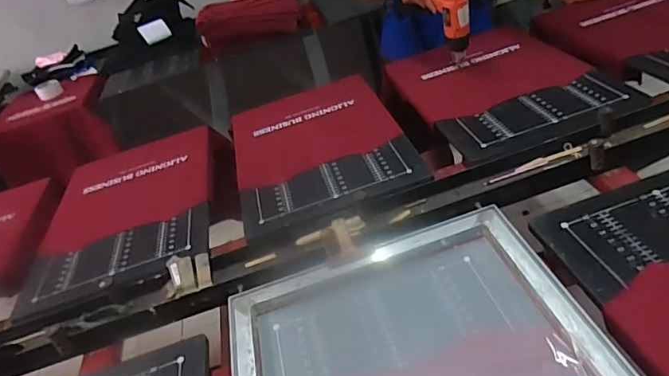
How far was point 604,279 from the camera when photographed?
675 millimetres

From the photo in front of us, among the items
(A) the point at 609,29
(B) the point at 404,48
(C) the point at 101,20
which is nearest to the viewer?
(A) the point at 609,29

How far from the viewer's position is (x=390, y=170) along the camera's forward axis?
99.2 centimetres

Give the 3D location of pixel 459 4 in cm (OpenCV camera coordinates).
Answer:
(29.8, -43.6, 114.8)

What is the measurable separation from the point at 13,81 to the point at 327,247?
2.016 m

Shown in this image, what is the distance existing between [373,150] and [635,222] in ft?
1.694

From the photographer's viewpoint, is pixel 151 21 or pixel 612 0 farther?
pixel 151 21

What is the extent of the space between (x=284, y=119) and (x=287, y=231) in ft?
1.476

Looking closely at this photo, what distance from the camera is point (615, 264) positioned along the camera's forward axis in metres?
0.689

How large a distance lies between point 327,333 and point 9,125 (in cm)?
155.5

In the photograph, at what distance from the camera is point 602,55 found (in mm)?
1188

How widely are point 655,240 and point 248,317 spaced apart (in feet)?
2.035

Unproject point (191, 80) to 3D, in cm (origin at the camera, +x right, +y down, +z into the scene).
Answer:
(-70.3, -52.7, 237.8)

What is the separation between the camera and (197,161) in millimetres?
1244

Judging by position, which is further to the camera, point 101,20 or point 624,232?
point 101,20

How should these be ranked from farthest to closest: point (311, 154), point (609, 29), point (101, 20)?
point (101, 20) > point (609, 29) > point (311, 154)

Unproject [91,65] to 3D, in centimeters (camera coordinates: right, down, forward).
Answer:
(-104.0, -52.4, 207.5)

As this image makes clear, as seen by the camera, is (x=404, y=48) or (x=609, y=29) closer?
(x=609, y=29)

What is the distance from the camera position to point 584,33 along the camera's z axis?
127.0 centimetres

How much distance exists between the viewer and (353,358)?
682 mm

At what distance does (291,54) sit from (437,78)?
1341 mm

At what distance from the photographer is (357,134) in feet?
3.736

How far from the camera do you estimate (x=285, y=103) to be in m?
1.358
